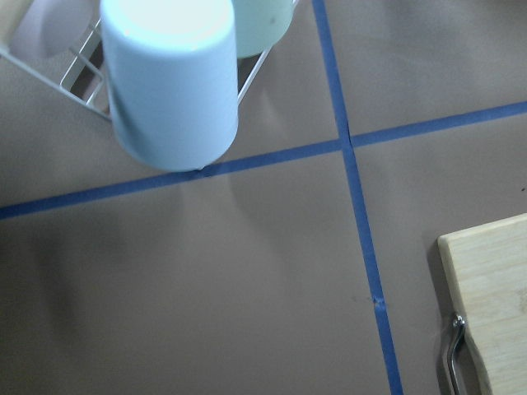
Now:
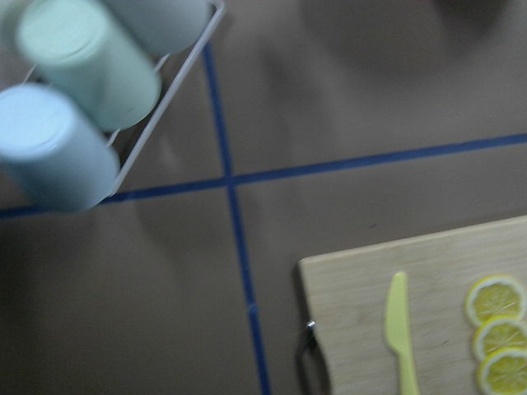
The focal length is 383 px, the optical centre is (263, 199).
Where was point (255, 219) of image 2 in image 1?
[380, 189]
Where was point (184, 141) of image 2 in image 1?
[287, 97]
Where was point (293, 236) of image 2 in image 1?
[428, 209]
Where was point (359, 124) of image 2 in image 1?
[500, 69]
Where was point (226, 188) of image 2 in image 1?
[341, 152]
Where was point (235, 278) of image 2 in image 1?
[358, 265]
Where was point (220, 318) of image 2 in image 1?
[340, 317]
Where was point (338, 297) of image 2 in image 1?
[495, 281]
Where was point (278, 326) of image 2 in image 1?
[414, 324]
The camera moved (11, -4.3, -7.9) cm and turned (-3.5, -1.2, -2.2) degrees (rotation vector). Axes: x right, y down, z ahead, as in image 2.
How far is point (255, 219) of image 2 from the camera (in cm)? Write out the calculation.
Same point in image 1: (380, 189)
Lens distortion: small
With the camera's turn undone = (380, 189) rotated by (3.5, 1.2, 2.2) degrees = (390, 170)
Shift in x = 390 - 255 = 135 px
Pixels from centre = 390 - 263 = 127 px
Depth = (focal length * move right - pixels from centre * move ahead) / shift = (383 * 11 - 127 * (-7.9)) / 135 = (4213 - (-1003.3)) / 135 = 5216.3 / 135 = 38.6 cm
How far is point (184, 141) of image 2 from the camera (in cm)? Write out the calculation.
Same point in image 1: (287, 97)
Lens distortion: small
With the camera's turn undone = (287, 97) rotated by (3.5, 1.2, 2.2) degrees = (300, 72)
Shift in x = 300 - 184 = 116 px
Pixels from centre = 300 - 263 = 37 px
Depth = (focal length * move right - pixels from centre * move ahead) / shift = (383 * 11 - 37 * (-7.9)) / 116 = (4213 - (-292.3)) / 116 = 4505.3 / 116 = 38.8 cm
